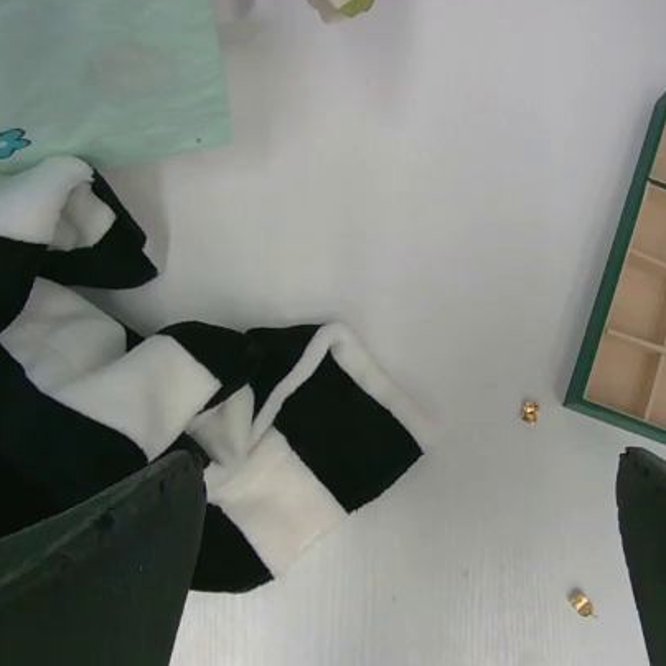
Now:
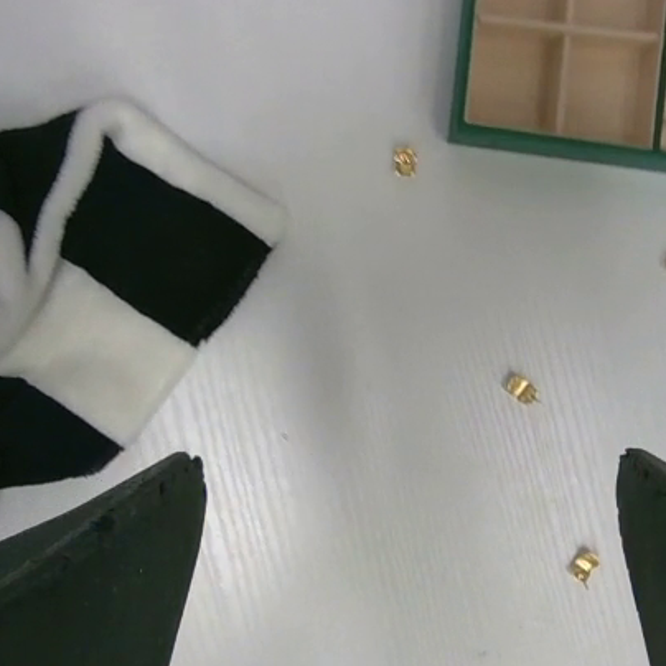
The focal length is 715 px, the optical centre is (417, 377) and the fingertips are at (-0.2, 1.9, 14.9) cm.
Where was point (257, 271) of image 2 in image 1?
[408, 467]
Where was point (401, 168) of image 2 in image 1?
[525, 417]
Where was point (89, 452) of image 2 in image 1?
[248, 574]
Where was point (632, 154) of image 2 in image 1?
out of view
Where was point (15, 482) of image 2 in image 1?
[187, 584]
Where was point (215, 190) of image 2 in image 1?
[394, 402]
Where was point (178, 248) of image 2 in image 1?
[358, 437]
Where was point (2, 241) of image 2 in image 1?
[242, 406]
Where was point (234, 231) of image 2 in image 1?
[401, 435]
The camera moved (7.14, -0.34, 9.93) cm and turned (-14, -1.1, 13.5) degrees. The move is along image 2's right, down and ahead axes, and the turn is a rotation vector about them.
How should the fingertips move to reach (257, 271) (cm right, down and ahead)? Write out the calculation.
Match in image 1: (408, 467)
Lens distortion: small
Corrected for the turn = (408, 467) rotated by (14, 1.1, -13.5) degrees = (422, 291)
Disparity in x = 422 - 257 = 165 px
Pixels from centre = 422 - 417 = 5 px
Depth = (focal length · move right - pixels from centre · move ahead) / disparity = (715 · 7.14 - 5 · 9.93) / 165 = (5105.1 - 49.65) / 165 = 5055.45 / 165 = 30.6 cm
Right of the camera = (x - centre x) · depth / focal length = (257 - 417) · 30.6 / 715 = -6.8 cm
Down from the camera = (y - centre y) · depth / focal length = (271 - 377) · 30.6 / 715 = -4.5 cm
Offset = (right, down, depth) - fingertips = (-6.8, -4.5, 30.6) - (-0.2, 1.9, 14.9) = (-6.6, -6.4, 15.7) cm
Is that point where the fingertips would close? no
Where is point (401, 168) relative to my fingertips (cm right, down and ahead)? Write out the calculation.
Match in image 1: (525, 417)
Lens distortion: small
Corrected for the turn = (525, 417) rotated by (14, 1.1, -13.5) degrees = (527, 213)
Disparity in x = 527 - 401 = 126 px
Pixels from centre = 527 - 417 = 110 px
Depth = (focal length · move right - pixels from centre · move ahead) / disparity = (715 · 7.14 - 110 · 9.93) / 126 = (5105.1 - 1092.3) / 126 = 4012.8 / 126 = 31.8 cm
Right of the camera = (x - centre x) · depth / focal length = (401 - 417) · 31.8 / 715 = -0.7 cm
Down from the camera = (y - centre y) · depth / focal length = (168 - 377) · 31.8 / 715 = -9.3 cm
Offset = (right, down, depth) - fingertips = (-0.7, -9.3, 31.8) - (-0.2, 1.9, 14.9) = (-0.5, -11.2, 16.9) cm
Is that point where the fingertips would close? no
